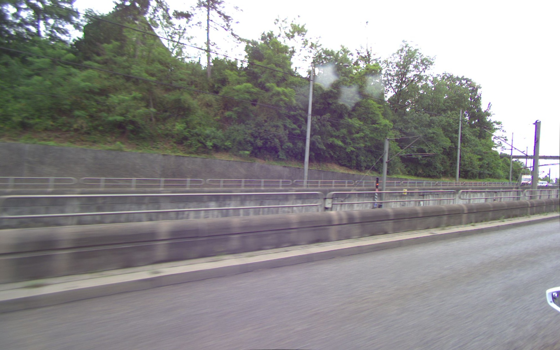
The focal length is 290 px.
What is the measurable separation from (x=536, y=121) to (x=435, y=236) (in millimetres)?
10990

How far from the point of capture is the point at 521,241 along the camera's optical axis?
725cm

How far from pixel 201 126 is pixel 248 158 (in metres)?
4.76

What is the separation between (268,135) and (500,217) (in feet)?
62.1

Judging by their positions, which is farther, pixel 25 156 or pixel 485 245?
pixel 25 156

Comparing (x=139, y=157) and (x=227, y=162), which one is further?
(x=227, y=162)

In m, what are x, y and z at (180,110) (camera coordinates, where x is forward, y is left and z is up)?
(24.47, 8.66, 5.46)

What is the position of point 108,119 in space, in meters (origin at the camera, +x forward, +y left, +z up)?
(20.39, 12.32, 3.91)

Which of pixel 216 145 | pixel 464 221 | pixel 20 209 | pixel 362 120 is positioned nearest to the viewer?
pixel 464 221

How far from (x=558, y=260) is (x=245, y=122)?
23064mm

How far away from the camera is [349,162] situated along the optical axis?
108ft

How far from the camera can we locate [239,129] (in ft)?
82.9

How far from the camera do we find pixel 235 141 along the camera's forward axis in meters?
25.1

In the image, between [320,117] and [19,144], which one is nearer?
[19,144]

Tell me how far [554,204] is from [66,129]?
2863cm

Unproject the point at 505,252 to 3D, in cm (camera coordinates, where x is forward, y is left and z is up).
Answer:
(607, -473, -153)

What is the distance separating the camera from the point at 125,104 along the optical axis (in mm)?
20694

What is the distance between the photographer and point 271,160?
87.9ft

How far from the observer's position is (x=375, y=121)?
34085mm

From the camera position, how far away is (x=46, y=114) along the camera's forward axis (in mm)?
19032

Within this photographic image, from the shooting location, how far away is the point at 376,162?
1400 inches

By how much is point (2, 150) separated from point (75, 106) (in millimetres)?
5537

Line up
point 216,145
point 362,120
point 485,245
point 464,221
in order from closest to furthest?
point 485,245 → point 464,221 → point 216,145 → point 362,120
